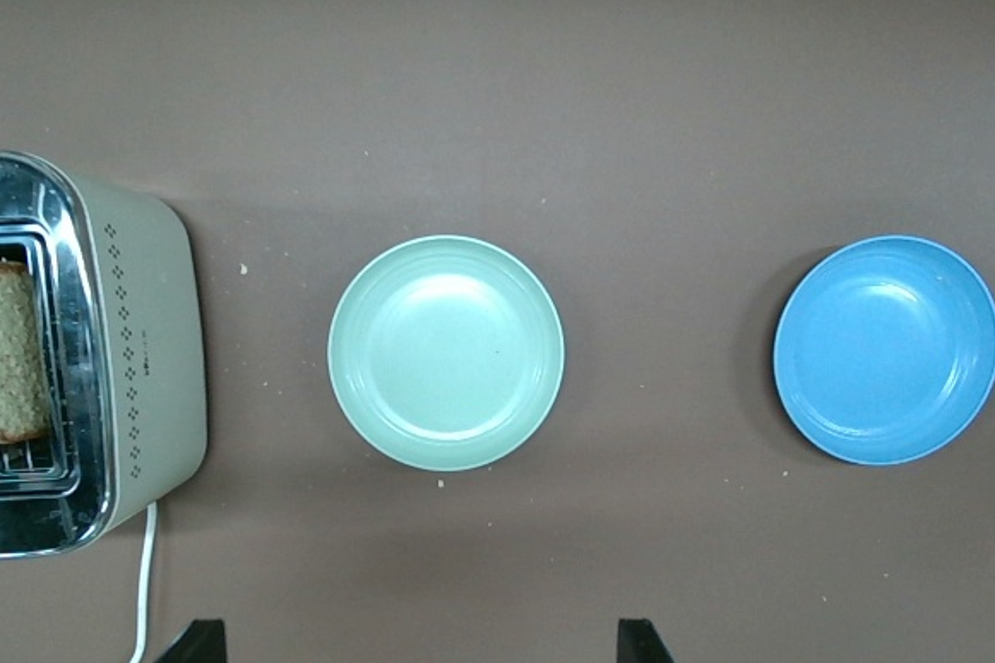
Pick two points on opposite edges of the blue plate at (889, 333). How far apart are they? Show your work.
Actual span ≈ 19.5 cm
Edge pixels: (887, 237), (887, 463)
Span in pixels = 463 - 237 = 226 px
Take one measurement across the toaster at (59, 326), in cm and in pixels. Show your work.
Actual span ≈ 23.5 cm
Edge pixels: (59, 168), (59, 552)
Span in pixels = 552 - 168 = 384 px
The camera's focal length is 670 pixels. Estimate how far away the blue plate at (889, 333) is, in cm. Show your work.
Depth = focal length · actual span / span in pixels = 670 · 19.5 / 226 = 57.8 cm
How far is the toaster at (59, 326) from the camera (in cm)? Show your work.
Depth = focal length · actual span / span in pixels = 670 · 23.5 / 384 = 41.0 cm
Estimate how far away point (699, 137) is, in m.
0.56
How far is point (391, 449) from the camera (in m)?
0.57
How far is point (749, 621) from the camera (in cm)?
61.4
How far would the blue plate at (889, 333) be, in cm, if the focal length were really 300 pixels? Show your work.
Depth = focal length · actual span / span in pixels = 300 · 19.5 / 226 = 25.9 cm
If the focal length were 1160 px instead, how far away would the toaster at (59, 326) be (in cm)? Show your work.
Depth = focal length · actual span / span in pixels = 1160 · 23.5 / 384 = 71.0 cm
